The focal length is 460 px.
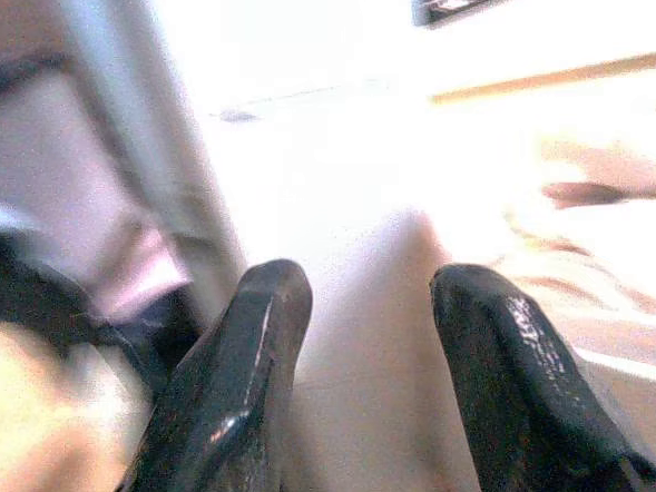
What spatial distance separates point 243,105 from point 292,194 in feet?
0.239

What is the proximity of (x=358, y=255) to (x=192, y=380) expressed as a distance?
30.2 centimetres

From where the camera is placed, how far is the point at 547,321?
0.231 feet

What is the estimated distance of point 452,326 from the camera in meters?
0.092

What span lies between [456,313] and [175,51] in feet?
0.756

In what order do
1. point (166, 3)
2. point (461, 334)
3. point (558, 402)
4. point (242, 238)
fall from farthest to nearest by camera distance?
1. point (242, 238)
2. point (166, 3)
3. point (461, 334)
4. point (558, 402)

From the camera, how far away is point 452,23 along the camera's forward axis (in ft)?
1.544

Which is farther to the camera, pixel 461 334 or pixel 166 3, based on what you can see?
pixel 166 3

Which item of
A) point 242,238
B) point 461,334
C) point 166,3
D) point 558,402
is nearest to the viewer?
point 558,402

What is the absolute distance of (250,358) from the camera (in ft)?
0.213

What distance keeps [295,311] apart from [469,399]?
35mm

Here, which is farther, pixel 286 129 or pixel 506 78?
pixel 506 78

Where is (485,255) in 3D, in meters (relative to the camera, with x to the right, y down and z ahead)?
(0.121, 0.007, 0.350)

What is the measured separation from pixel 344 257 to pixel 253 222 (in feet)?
0.263

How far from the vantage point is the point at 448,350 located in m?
0.096

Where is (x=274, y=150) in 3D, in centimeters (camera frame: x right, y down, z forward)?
(-3.5, -6.3, 30.0)

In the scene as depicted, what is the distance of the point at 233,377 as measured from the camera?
62mm

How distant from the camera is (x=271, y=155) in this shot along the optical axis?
301mm

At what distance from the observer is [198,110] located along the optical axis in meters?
0.270

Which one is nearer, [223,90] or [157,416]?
[157,416]

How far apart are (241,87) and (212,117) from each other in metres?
0.025

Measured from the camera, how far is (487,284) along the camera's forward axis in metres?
0.081

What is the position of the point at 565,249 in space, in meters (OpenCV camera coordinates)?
(0.171, 0.003, 0.324)
